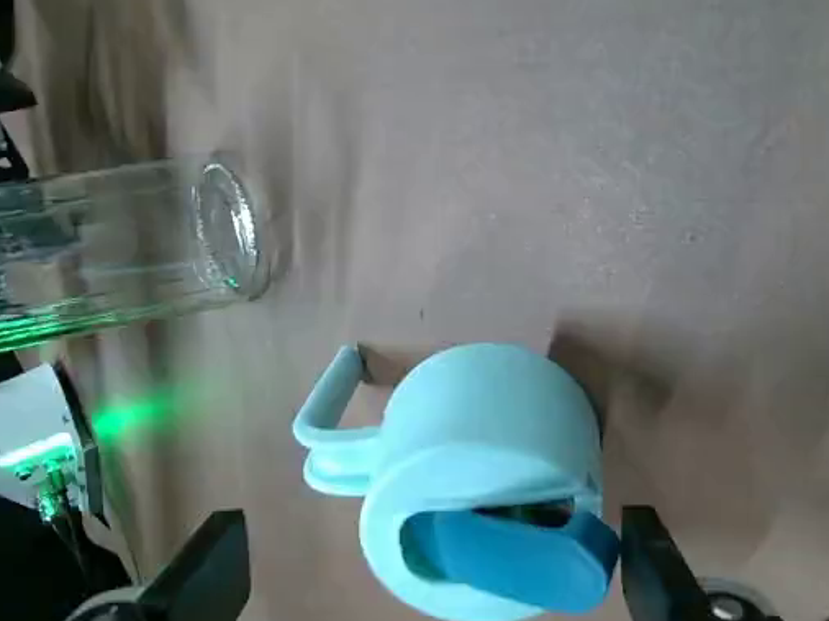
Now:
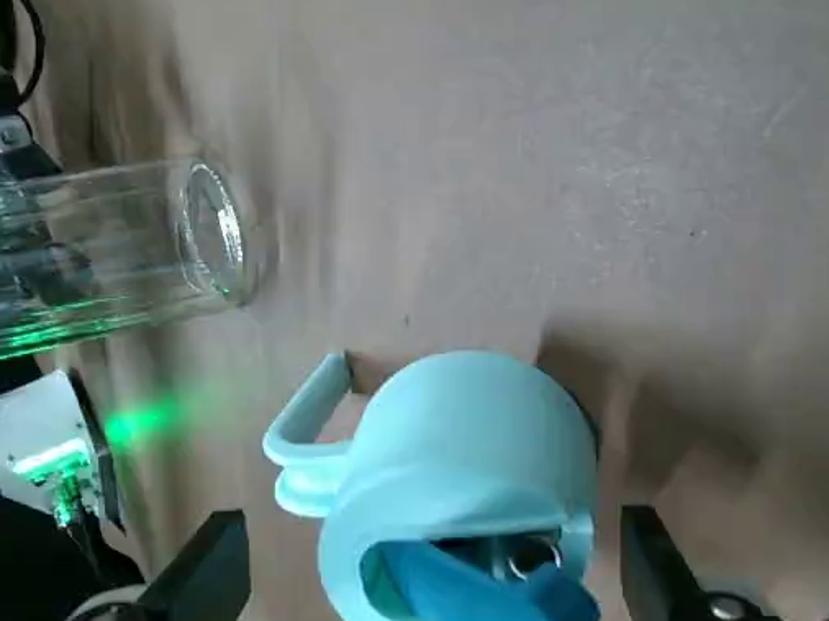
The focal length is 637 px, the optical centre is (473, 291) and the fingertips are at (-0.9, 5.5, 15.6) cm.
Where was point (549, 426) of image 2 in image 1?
[562, 410]
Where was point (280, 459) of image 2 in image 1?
[310, 443]
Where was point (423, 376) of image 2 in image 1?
[447, 366]
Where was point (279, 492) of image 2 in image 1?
[308, 474]
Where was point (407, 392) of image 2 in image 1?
[433, 381]
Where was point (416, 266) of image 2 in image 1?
[432, 264]
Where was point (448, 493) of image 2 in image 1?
[477, 470]
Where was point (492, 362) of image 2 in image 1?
[511, 354]
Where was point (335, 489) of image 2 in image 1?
[369, 469]
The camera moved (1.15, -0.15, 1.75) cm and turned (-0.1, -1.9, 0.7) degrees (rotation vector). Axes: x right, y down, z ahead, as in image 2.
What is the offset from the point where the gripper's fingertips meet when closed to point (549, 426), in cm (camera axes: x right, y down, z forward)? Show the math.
Match in image 1: (562, 410)
Lens distortion: small
With the camera's turn undone = (562, 410) rotated by (0.1, 1.9, -0.7) degrees = (585, 408)
Parallax in x = 585 − 549 = 36 px
Pixels from centre = 585 − 473 = 112 px
Depth = (focal length × move right − pixels from centre × move ahead) ÷ parallax = (637 × 1.15 − 112 × 1.75) ÷ 36 = (732.55 − 196) ÷ 36 = 536.55 ÷ 36 = 14.9 cm
Right of the camera = (x − centre x) × depth ÷ focal length = (549 − 473) × 14.9 ÷ 637 = 1.8 cm
Down from the camera = (y − centre y) × depth ÷ focal length = (426 − 291) × 14.9 ÷ 637 = 3.2 cm
Offset = (right, down, depth) − fingertips = (1.8, 3.2, 14.9) − (-0.9, 5.5, 15.6) = (2.7, -2.3, -0.7) cm
Would closing now pinch that exact spot? no
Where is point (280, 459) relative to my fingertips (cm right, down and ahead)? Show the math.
Match in image 1: (310, 443)
Lens distortion: small
With the camera's turn undone = (310, 443) rotated by (0.1, 1.9, -0.7) degrees = (334, 442)
Parallax in x = 334 − 280 = 54 px
Pixels from centre = 334 − 473 = -139 px
Depth = (focal length × move right − pixels from centre × move ahead) ÷ parallax = (637 × 1.15 − (-139) × 1.75) ÷ 54 = (732.55 − (-243.25)) ÷ 54 = 975.8 ÷ 54 = 18.1 cm
Right of the camera = (x − centre x) × depth ÷ focal length = (280 − 473) × 18.1 ÷ 637 = -5.5 cm
Down from the camera = (y − centre y) × depth ÷ focal length = (459 − 291) × 18.1 ÷ 637 = 4.8 cm
Offset = (right, down, depth) − fingertips = (-5.5, 4.8, 18.1) − (-0.9, 5.5, 15.6) = (-4.6, -0.7, 2.5) cm
Would closing now pinch that exact spot? no
